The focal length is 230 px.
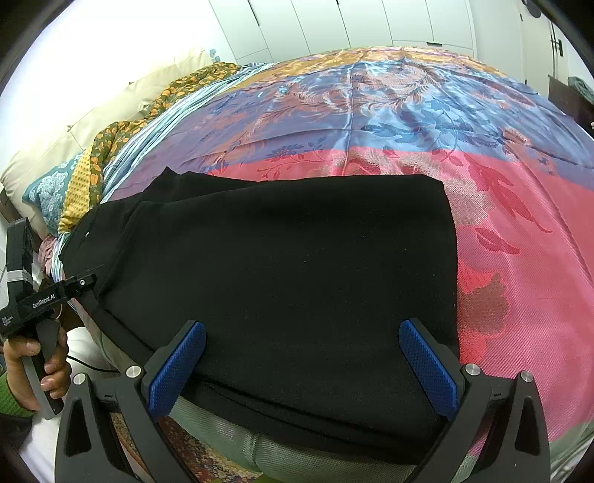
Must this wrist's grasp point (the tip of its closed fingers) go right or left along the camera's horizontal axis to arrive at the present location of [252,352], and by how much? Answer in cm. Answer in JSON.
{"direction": "left", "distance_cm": 2.7}

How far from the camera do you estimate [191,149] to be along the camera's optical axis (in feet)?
1.33

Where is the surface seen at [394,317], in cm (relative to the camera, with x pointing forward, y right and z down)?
(11.1, 5.0, 3.4)

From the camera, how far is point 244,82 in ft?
2.71

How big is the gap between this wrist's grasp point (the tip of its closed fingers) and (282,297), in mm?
17

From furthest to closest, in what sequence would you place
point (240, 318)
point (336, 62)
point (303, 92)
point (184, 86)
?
point (184, 86) → point (336, 62) → point (303, 92) → point (240, 318)

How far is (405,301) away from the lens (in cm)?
11.4

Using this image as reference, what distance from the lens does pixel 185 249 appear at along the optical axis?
6.79 inches

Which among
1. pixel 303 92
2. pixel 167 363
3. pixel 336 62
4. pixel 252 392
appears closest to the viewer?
pixel 167 363

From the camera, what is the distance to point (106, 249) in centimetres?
19.5

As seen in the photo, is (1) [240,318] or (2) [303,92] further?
(2) [303,92]

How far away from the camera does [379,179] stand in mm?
146

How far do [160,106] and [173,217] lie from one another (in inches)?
41.72

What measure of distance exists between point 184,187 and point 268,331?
0.21m

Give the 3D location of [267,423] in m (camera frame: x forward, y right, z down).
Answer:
(0.086, -0.016, 0.081)

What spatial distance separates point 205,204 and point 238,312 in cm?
10.5

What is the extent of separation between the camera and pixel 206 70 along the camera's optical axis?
0.94m

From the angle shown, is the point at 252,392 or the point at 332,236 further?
the point at 332,236

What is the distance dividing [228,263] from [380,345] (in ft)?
0.36

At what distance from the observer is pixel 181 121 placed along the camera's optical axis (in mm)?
648

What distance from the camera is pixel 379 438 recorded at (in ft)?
0.23

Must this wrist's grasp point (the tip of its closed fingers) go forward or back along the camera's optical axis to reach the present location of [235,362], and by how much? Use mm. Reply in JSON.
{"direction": "back", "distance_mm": 23}

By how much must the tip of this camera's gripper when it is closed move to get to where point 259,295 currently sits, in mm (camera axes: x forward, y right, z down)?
(7, -26, -11)

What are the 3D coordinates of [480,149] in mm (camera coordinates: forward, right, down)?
(164, 186, -108)

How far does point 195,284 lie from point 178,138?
560mm

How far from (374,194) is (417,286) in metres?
0.07
